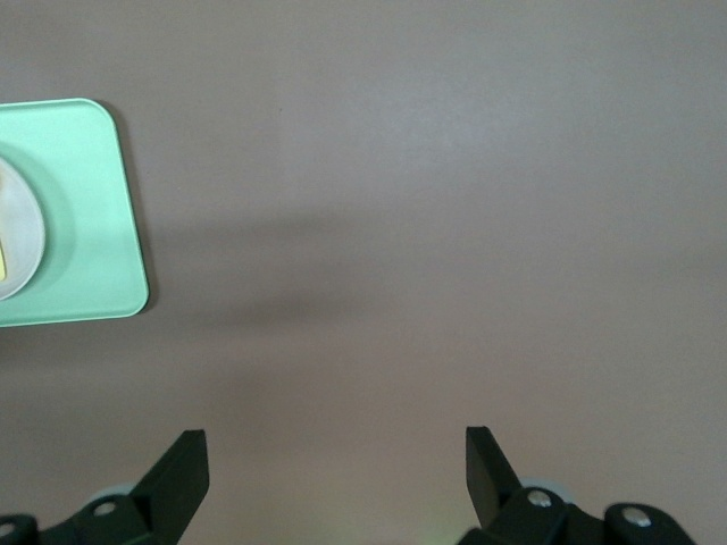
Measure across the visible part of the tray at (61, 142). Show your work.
Real span ~ 27.1 cm
Opposite edges: (57, 100), (75, 320)
Span in the image = sqrt((75 - 57)**2 + (320 - 100)**2) = 221 px
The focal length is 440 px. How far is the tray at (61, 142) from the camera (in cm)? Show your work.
Depth = focal length * real span / span in the image = 440 * 27.1 / 221 = 54.0 cm
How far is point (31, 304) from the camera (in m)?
0.56
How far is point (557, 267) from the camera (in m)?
0.56
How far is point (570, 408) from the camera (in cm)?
60.9
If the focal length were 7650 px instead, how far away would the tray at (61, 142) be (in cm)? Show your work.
Depth = focal length * real span / span in the image = 7650 * 27.1 / 221 = 938.1 cm
